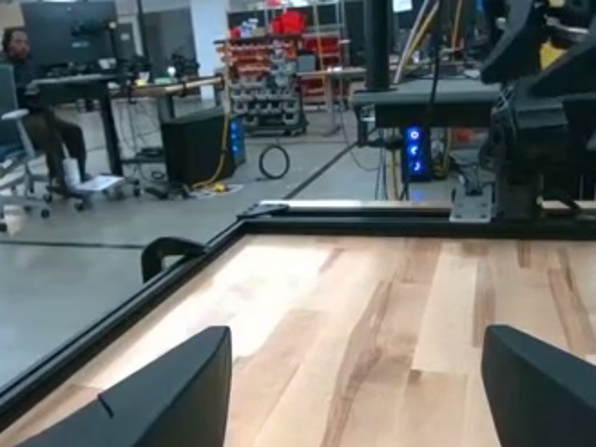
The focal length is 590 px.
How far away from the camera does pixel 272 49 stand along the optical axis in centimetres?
486.8

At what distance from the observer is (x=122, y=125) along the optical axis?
4880 mm

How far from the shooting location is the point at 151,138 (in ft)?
16.137

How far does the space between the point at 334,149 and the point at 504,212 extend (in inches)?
182.25

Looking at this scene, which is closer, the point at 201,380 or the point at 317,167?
the point at 201,380

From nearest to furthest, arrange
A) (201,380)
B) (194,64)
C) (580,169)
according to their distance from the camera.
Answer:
1. (201,380)
2. (580,169)
3. (194,64)

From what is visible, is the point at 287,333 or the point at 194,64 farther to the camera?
the point at 194,64

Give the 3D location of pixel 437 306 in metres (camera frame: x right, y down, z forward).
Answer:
(0.134, 0.080, 0.559)

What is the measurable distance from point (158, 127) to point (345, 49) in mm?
1624

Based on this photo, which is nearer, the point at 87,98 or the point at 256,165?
the point at 87,98

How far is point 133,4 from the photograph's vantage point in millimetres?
5080

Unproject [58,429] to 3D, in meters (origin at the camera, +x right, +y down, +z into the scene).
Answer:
(-0.027, 0.023, 0.066)

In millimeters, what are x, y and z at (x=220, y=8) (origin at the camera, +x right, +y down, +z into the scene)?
(-658, -1818, 5026)

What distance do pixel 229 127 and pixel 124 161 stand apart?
89.4cm

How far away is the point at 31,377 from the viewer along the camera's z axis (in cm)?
45.8

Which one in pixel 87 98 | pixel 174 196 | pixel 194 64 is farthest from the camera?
pixel 194 64

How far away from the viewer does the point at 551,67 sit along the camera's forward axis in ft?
1.324

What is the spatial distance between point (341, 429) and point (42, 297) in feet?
9.360

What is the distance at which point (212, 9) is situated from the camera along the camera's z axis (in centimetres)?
502.6

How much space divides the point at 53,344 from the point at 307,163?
10.141ft

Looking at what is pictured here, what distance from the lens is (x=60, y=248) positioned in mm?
3627

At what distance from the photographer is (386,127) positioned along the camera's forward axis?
3.744ft

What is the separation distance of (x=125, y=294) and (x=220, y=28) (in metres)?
2.982
